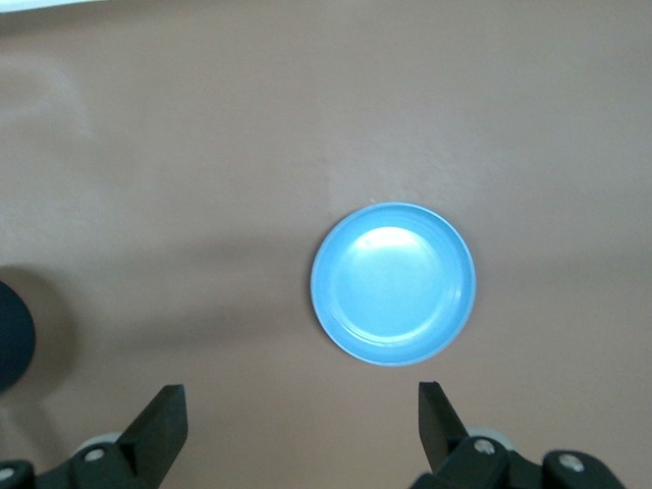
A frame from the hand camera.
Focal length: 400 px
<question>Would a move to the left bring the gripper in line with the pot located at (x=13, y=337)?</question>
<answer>yep</answer>
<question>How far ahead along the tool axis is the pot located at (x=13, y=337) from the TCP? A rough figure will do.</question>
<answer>Roughly 11 inches ahead of the tips.</answer>
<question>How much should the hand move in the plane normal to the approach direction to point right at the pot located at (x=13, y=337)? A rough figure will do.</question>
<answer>Shift 14 inches to the left and 3 inches down.</answer>
